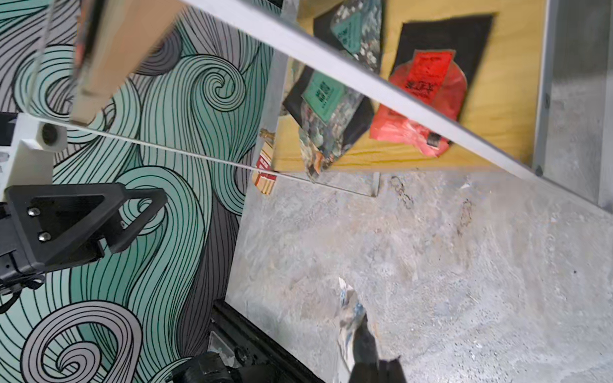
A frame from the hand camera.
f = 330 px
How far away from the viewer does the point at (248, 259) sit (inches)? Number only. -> 29.7
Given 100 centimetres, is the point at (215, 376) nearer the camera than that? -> Yes
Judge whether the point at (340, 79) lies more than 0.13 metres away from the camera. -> No
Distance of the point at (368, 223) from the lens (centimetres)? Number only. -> 47.1
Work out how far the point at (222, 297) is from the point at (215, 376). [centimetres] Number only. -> 35.6
